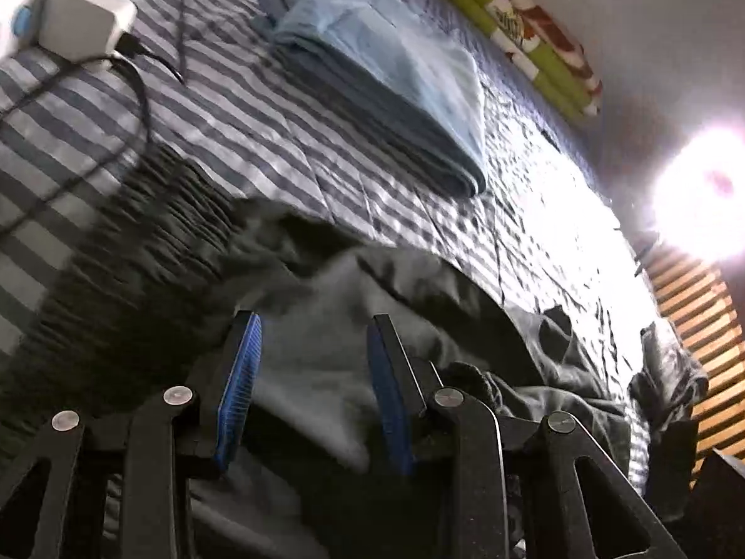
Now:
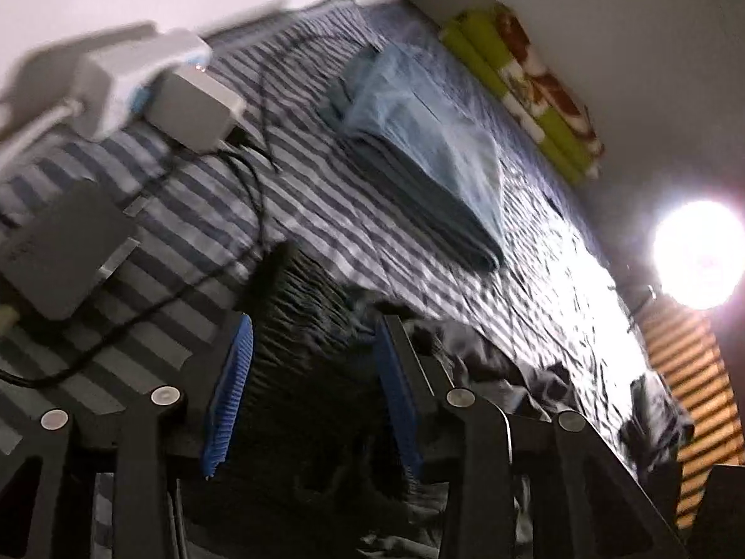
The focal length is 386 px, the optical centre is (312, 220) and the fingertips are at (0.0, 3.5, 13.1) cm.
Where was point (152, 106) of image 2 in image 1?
[42, 29]
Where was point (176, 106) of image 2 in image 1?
[61, 22]
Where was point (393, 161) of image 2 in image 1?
[336, 68]
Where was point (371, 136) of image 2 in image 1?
[307, 40]
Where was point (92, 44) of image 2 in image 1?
out of view
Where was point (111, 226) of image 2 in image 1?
out of view
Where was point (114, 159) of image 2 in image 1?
out of view
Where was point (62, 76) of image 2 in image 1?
out of view
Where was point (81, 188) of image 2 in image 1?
out of view
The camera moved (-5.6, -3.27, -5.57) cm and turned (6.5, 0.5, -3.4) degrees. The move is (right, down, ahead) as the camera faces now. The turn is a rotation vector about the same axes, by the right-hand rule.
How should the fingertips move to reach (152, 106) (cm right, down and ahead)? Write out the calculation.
In image 1: (42, 29)
Lens distortion: too large to triangulate
Depth ≈ 24.4 cm
Right of the camera ≈ -11.2 cm
Down from the camera ≈ -7.9 cm
Offset = (right, down, depth) - fingertips = (-11.2, -7.9, 24.4) - (0.0, 3.5, 13.1) = (-11.2, -11.4, 11.3) cm
If I closed now, would that point be between the fingertips? no
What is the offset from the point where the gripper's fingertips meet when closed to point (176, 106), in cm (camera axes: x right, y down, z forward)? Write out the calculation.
In image 1: (61, 22)
Lens distortion: too large to triangulate
Depth ≈ 24.4 cm
Right of the camera ≈ -9.3 cm
Down from the camera ≈ -7.8 cm
Offset = (right, down, depth) - fingertips = (-9.3, -7.8, 24.4) - (0.0, 3.5, 13.1) = (-9.3, -11.3, 11.3) cm
If I closed now, would that point be between the fingertips? no
